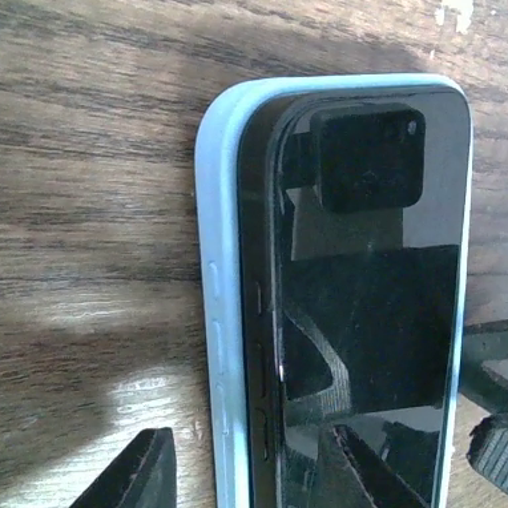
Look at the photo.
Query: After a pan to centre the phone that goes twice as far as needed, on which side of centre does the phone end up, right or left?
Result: Left
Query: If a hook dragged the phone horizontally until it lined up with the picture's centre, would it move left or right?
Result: Left
